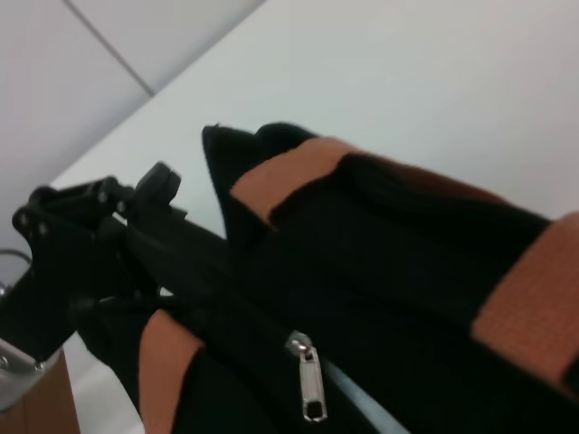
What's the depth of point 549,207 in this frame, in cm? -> 34.7 cm
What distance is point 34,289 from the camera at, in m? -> 0.267 m
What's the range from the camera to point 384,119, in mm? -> 457 mm
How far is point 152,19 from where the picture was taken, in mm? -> 624 mm
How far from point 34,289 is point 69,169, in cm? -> 43.1 cm
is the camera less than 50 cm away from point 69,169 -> No
